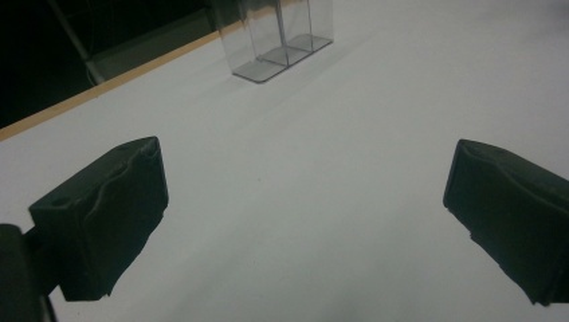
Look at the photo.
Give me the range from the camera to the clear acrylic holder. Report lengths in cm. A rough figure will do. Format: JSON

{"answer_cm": 29}

